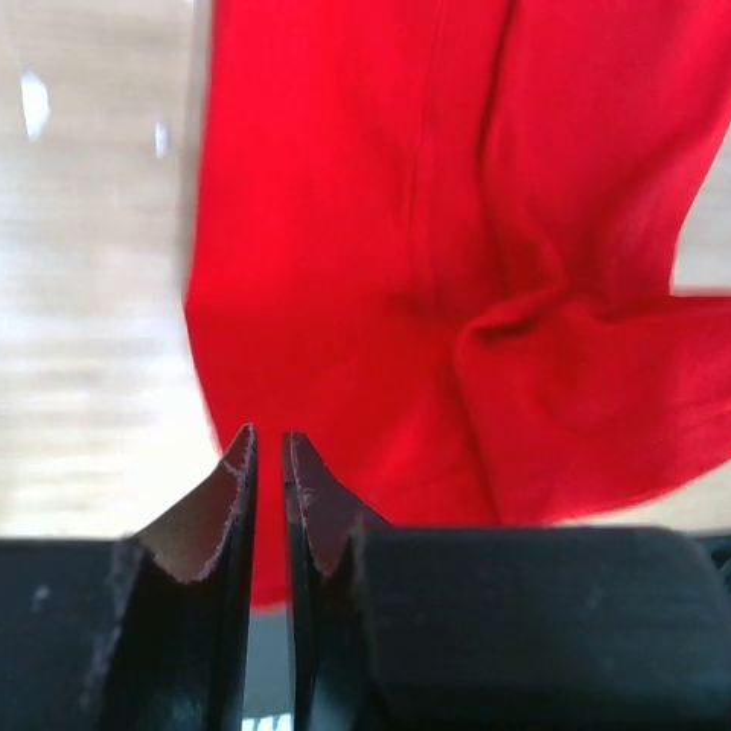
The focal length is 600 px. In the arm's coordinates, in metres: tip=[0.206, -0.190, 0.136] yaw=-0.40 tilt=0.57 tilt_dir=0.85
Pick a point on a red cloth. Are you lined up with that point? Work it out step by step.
Red cloth: pixel (448, 189)
Going straight down, the gripper lands at: (220, 320)
Error right in the image: about 0.101 m
Error up in the image: about 0.055 m
Image right, in the arm's axes = (cos(yaw), sin(yaw)) = (cos(-0.40), sin(-0.40)) = (0.921, -0.389)
Image up, in the arm's axes = (-sin(yaw), cos(yaw)) = (0.389, 0.921)
Move = error right * image right + error up * image up = 0.101 * (0.921, -0.389) + 0.055 * (0.389, 0.921) = (0.114, 0.011) m
New position = tip + move = (0.206, -0.190) + (0.114, 0.011) = (0.320, -0.179) m
Length of the move = sqrt(0.114^2 + 0.011^2) = 0.115 m
Lined up (within 0.02 m)? 0.115 >= 0.02, so no
